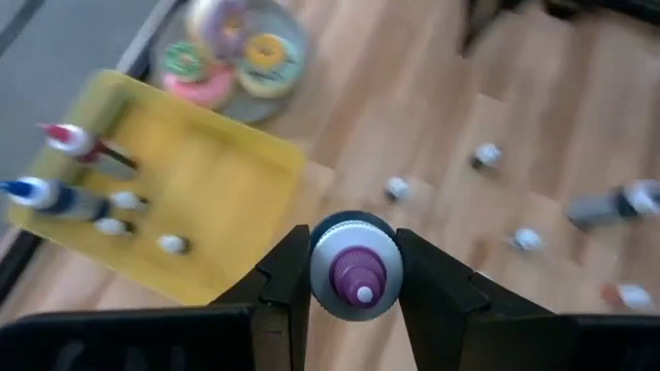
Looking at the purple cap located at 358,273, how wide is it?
1.5 cm.

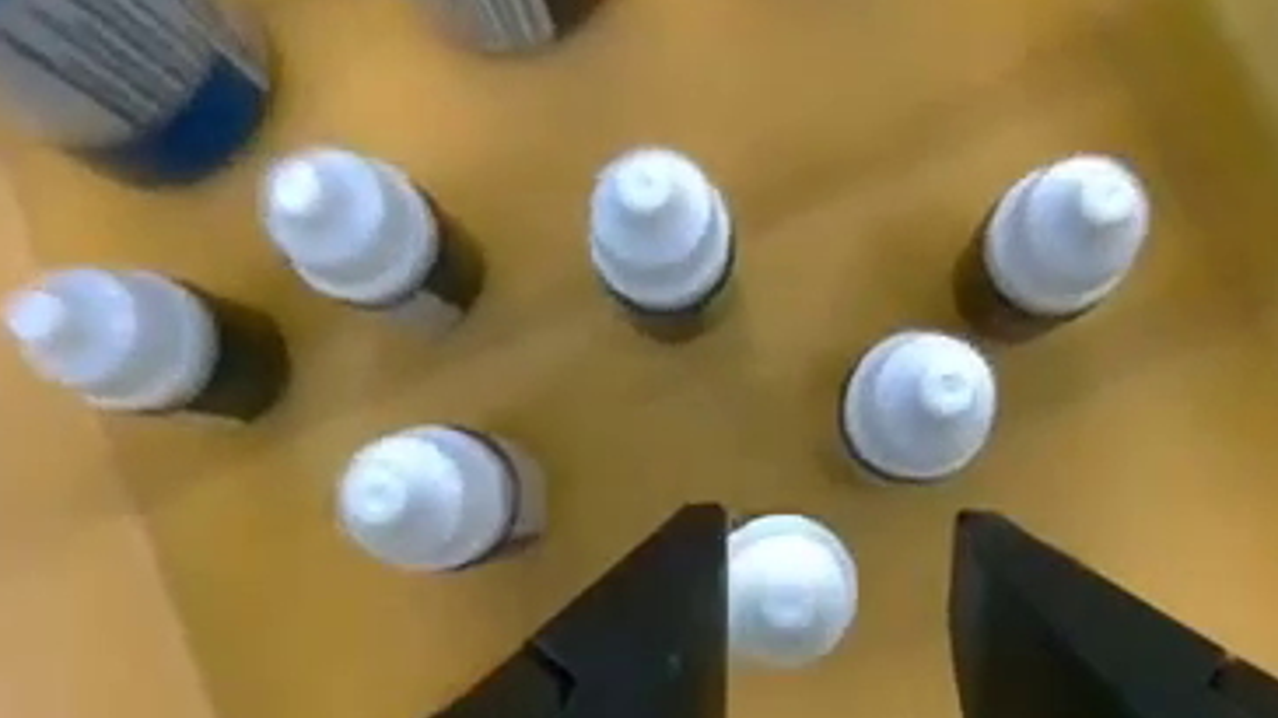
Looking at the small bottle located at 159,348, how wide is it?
1.7 cm.

